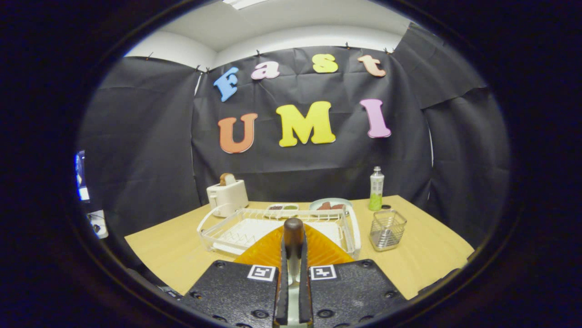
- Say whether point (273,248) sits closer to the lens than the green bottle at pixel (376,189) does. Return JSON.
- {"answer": true}
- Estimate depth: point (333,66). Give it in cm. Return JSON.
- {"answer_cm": 80.2}
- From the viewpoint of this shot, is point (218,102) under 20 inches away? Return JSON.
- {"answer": false}
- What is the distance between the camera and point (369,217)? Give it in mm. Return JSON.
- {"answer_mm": 491}
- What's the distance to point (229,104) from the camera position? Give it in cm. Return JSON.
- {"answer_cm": 91.9}
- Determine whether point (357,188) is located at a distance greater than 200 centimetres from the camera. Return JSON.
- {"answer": false}
